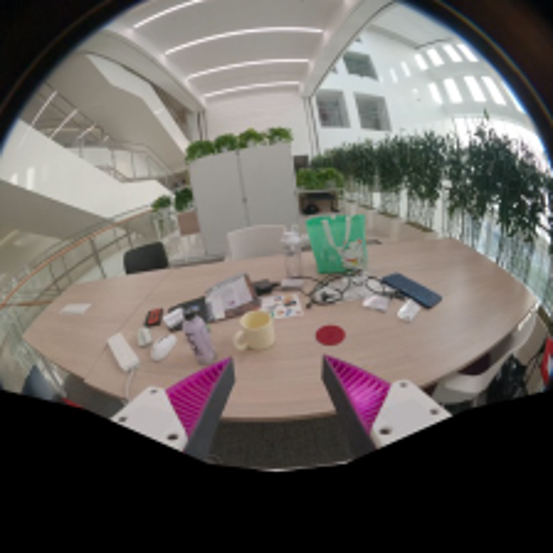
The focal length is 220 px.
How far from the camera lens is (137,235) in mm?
4143

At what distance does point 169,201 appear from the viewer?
3057 millimetres

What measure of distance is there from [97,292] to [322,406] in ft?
5.378

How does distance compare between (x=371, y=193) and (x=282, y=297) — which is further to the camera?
(x=371, y=193)

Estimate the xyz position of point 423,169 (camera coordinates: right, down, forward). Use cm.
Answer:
(209.4, -152.8, 226.9)

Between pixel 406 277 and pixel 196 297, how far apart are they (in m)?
0.968

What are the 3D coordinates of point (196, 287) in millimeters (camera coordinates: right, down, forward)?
(-415, 62, 1043)

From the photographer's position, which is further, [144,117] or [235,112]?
[235,112]

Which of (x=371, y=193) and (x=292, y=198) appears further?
(x=371, y=193)

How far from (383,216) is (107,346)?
13.015 ft

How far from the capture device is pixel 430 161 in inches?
81.49

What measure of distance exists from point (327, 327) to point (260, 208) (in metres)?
2.763

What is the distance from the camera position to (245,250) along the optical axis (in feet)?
4.661

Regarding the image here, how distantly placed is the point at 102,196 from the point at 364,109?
784.9cm

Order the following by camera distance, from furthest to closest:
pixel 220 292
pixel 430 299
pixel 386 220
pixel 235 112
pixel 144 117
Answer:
pixel 235 112 → pixel 144 117 → pixel 386 220 → pixel 220 292 → pixel 430 299

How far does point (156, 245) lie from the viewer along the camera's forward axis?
1681mm

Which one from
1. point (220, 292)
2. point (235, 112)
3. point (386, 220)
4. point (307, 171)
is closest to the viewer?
point (220, 292)

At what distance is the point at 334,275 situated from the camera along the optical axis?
3.240ft

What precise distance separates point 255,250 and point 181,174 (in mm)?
6786

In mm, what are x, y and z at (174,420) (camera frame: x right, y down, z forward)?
(-45, 63, 68)

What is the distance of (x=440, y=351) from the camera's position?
459 millimetres

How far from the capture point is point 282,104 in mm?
6199

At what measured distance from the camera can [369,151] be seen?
3.512 metres
